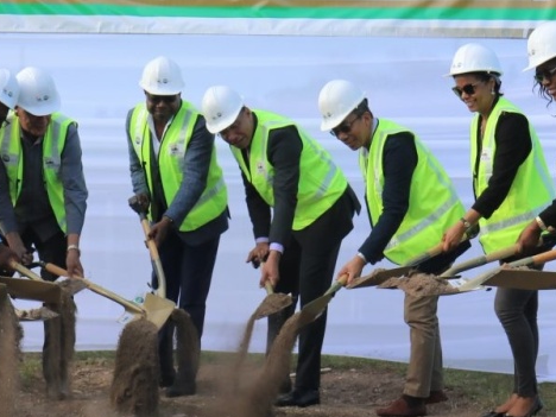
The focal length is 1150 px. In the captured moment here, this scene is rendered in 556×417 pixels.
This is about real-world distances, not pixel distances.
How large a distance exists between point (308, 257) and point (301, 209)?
0.28 metres

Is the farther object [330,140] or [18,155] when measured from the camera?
[330,140]

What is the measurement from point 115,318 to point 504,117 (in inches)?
140

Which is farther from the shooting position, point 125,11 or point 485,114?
point 125,11

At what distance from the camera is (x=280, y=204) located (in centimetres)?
670

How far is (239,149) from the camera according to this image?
22.5 feet

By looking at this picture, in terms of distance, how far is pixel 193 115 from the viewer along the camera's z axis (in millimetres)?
7037

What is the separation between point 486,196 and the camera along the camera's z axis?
617cm

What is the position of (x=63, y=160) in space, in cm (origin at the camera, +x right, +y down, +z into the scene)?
(-130, -29, 692)

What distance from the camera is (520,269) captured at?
17.6ft

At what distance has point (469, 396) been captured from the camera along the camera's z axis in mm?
7354

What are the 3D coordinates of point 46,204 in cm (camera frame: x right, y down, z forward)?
(-143, -2, 703)

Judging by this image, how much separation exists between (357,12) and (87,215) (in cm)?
245

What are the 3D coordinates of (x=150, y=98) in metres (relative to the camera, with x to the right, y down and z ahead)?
(-0.78, -0.67, 6.96)

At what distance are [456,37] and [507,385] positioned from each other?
2.42 m

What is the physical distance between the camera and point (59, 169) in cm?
696

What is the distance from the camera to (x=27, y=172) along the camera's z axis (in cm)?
697

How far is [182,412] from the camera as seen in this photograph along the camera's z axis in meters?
6.45

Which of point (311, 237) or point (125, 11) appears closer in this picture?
point (311, 237)

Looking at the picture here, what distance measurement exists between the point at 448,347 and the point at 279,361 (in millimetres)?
2442

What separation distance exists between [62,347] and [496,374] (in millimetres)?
3371
